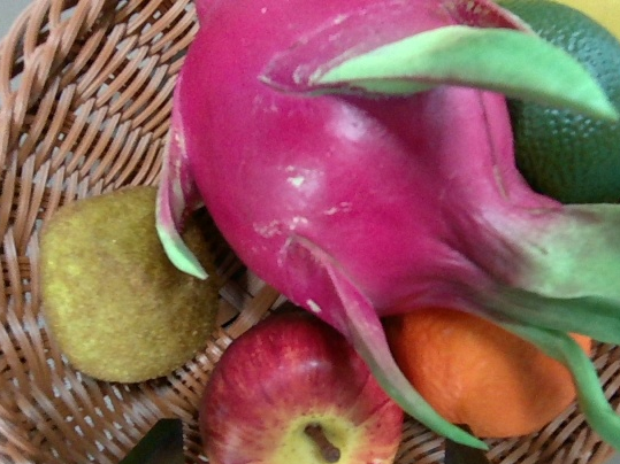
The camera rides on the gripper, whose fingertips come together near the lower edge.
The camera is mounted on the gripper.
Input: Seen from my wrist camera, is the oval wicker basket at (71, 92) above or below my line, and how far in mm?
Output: 127 up
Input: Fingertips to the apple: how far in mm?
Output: 30
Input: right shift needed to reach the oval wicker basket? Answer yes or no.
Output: No
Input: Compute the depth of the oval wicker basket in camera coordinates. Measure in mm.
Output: 149
